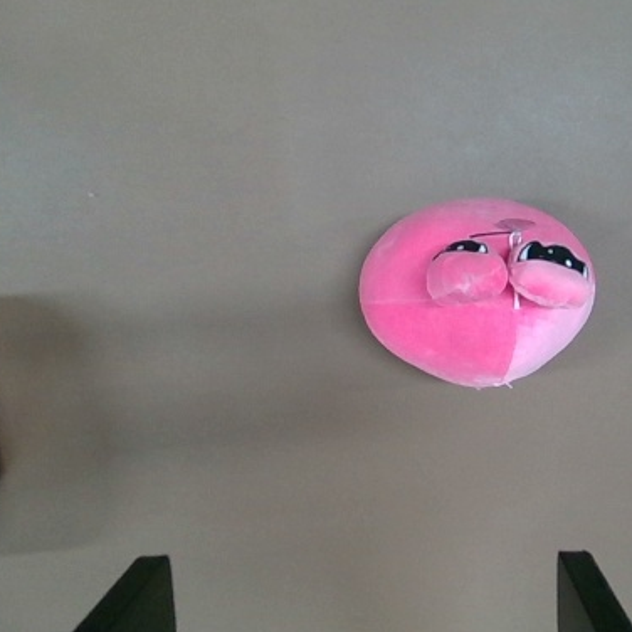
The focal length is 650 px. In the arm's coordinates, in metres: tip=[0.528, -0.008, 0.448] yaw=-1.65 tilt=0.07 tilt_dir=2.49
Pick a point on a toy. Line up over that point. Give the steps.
Toy: pixel (478, 288)
Spot straight below the gripper: (407, 326)
Error right in the picture ≈ 0.047 m
Error up in the picture ≈ 0.039 m
Picture right, in the arm's axes = (cos(yaw), sin(yaw)) = (cos(-1.65), sin(-1.65)) = (-0.079, -0.997)
Picture up, in the arm's axes = (-sin(yaw), cos(yaw)) = (0.997, -0.079)
Move = error right × picture right + error up × picture up = 0.047 × (-0.079, -0.997) + 0.039 × (0.997, -0.079) = (0.035, -0.050) m
Target = tip + move = (0.528, -0.008) + (0.035, -0.050) = (0.563, -0.058) m
Length of the move = √(0.035² + (-0.050)²) = 0.061 m
Lined up already (within 0.02 m)? 0.061 ≥ 0.02, so no
